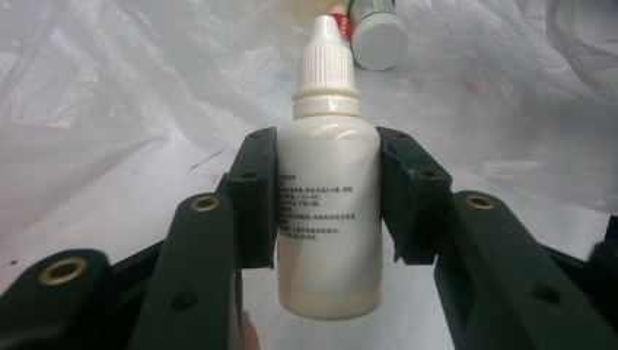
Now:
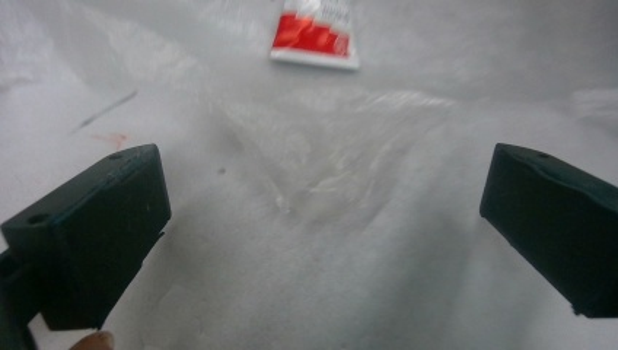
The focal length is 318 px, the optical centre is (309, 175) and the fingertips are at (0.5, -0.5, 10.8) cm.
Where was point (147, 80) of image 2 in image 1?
[229, 143]
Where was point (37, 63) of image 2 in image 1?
[165, 130]
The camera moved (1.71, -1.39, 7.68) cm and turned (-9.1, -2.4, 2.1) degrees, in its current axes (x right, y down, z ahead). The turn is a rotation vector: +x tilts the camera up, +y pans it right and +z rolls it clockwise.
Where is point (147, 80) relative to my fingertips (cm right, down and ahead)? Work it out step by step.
In image 1: (229, 143)
Lens distortion: small
Corrected for the turn = (229, 143) rotated by (9.1, 2.4, -2.1) degrees = (239, 94)
Parallax in x = 239 - 147 = 92 px
Pixels from centre = 239 - 309 = -70 px
Depth = (focal length × move right - pixels from centre × move ahead) / parallax = (318 × 1.71 - (-70) × 7.68) / 92 = (543.78 - (-537.6)) / 92 = 1081.38 / 92 = 11.8 cm
Right of the camera = (x - centre x) × depth / focal length = (147 - 309) × 11.8 / 318 = -6.0 cm
Down from the camera = (y - centre y) × depth / focal length = (80 - 175) × 11.8 / 318 = -3.5 cm
Offset = (right, down, depth) - fingertips = (-6.0, -3.5, 11.8) - (0.5, -0.5, 10.8) = (-6.5, -3.0, 1.0) cm
Between the fingers? no
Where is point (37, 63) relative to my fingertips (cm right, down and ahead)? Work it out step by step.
In image 1: (165, 130)
Lens distortion: small
Corrected for the turn = (165, 130) rotated by (9.1, 2.4, -2.1) degrees = (174, 83)
Parallax in x = 174 - 37 = 137 px
Pixels from centre = 174 - 309 = -135 px
Depth = (focal length × move right - pixels from centre × move ahead) / parallax = (318 × 1.71 - (-135) × 7.68) / 137 = (543.78 - (-1036.8)) / 137 = 1580.58 / 137 = 11.5 cm
Right of the camera ≈ -10.0 cm
Down from the camera ≈ -4.1 cm
Offset = (right, down, depth) - fingertips = (-10.0, -4.1, 11.5) - (0.5, -0.5, 10.8) = (-10.5, -3.6, 0.7) cm
Between the fingers? no
